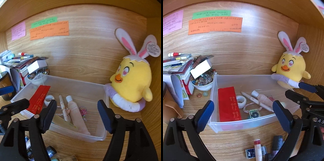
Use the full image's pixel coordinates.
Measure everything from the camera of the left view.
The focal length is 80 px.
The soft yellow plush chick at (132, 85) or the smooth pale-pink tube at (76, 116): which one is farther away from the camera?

The smooth pale-pink tube.

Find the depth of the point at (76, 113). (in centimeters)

Around 20.6 centimeters.

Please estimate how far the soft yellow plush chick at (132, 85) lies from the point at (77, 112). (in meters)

Around 0.170 meters.

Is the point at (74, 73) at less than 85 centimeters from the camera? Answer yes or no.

Yes.

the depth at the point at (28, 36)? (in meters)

Around 0.271 meters.

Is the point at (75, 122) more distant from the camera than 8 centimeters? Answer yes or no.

Yes.

